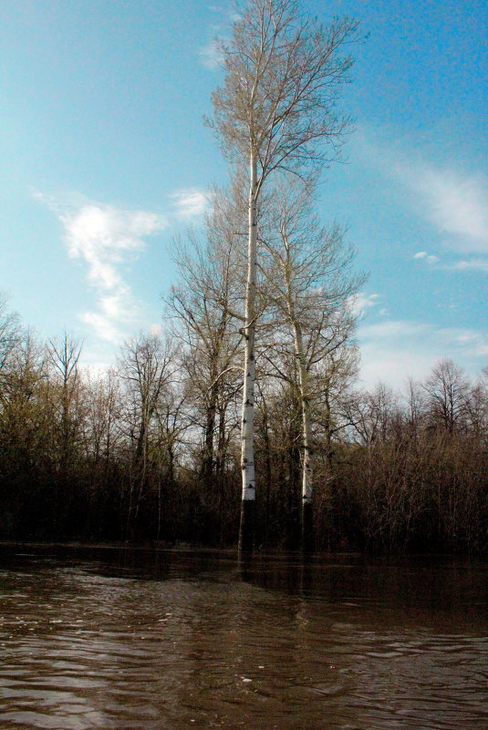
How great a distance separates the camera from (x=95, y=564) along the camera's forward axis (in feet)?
38.2

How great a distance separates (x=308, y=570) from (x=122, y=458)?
13465mm

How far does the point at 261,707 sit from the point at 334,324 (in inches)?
657

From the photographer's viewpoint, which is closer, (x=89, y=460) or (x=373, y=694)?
(x=373, y=694)

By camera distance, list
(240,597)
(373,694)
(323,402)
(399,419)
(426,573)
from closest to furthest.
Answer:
(373,694), (240,597), (426,573), (323,402), (399,419)

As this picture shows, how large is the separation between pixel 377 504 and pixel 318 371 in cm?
529

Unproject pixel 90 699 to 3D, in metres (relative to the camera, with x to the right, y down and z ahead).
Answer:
(-0.89, 1.95, 3.23)

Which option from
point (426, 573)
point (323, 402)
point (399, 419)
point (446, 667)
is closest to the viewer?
point (446, 667)

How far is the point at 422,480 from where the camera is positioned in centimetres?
2077

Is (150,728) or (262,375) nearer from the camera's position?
(150,728)

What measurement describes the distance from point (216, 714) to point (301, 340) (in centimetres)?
1831

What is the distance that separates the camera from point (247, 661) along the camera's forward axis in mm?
4230

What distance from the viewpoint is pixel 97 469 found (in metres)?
22.8

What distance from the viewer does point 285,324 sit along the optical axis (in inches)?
732

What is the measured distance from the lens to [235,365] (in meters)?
17.7

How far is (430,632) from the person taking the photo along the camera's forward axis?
583 cm

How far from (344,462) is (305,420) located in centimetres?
315

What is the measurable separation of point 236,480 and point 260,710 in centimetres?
2047

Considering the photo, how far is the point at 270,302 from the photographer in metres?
16.7

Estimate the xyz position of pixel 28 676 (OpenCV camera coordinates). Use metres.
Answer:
(-1.40, 2.02, 3.60)

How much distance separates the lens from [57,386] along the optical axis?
27.4 metres

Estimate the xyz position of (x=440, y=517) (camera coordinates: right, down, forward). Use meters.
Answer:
(7.39, 5.74, 20.91)

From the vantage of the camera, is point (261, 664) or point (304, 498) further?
point (304, 498)
